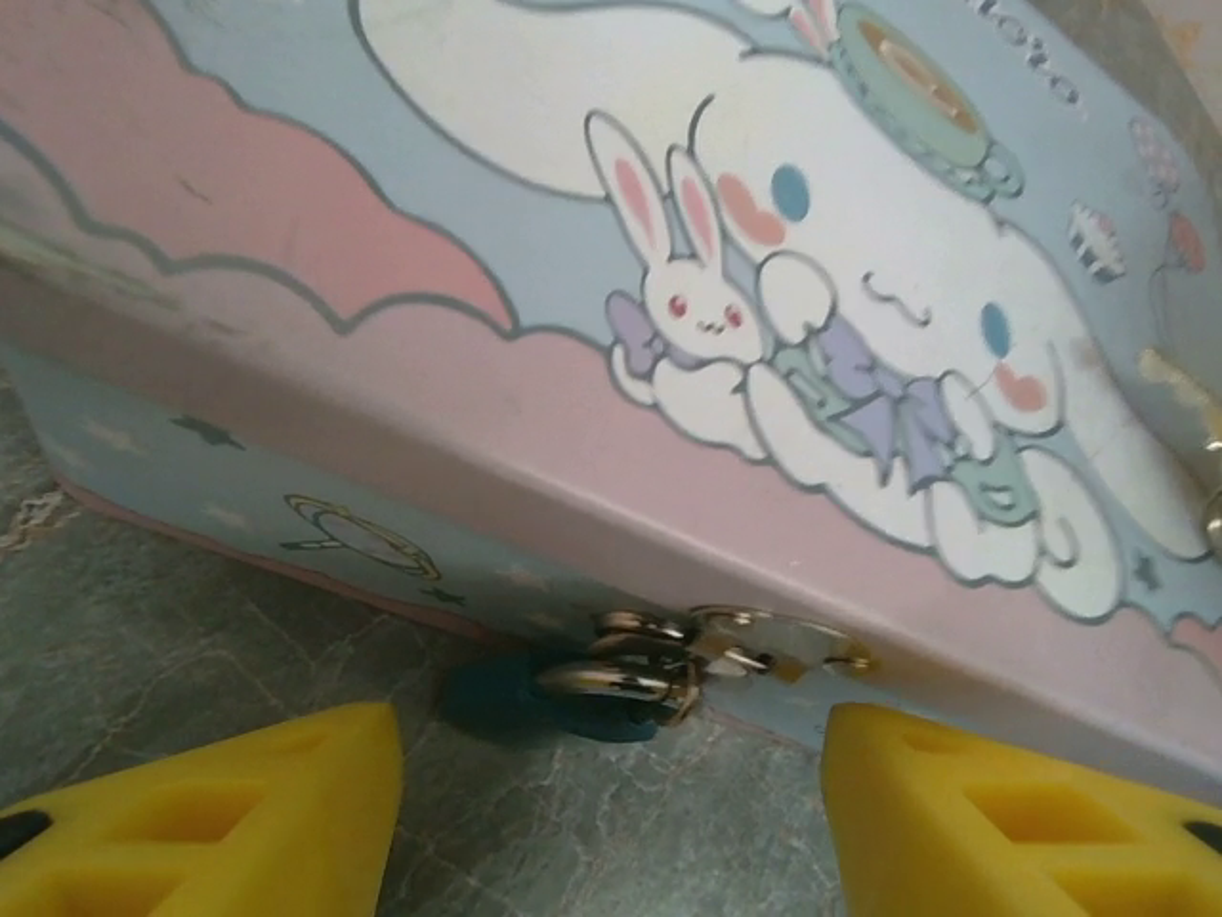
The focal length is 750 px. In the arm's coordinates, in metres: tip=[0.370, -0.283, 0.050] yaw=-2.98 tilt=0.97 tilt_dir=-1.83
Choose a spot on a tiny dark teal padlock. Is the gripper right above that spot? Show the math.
Tiny dark teal padlock: pixel (493, 698)
Where the gripper would land: (498, 747)
Gap right in the picture ≈ -0.002 m
Gap up in the picture ≈ 0.007 m
Picture right, in the arm's axes = (cos(yaw), sin(yaw)) = (cos(-2.98), sin(-2.98)) = (-0.987, -0.161)
Picture up, in the arm's axes = (-sin(yaw), cos(yaw)) = (0.161, -0.987)
Move = gap right × picture right + gap up × picture up = -0.002 × (-0.987, -0.161) + 0.007 × (0.161, -0.987) = (0.003, -0.007) m
Target = tip + move = (0.370, -0.283) + (0.003, -0.007) = (0.373, -0.290) m
Distance to move = √(0.003² + (-0.007)²) = 0.008 m
Lined up (within 0.02 m)? 0.008 < 0.02, so yes
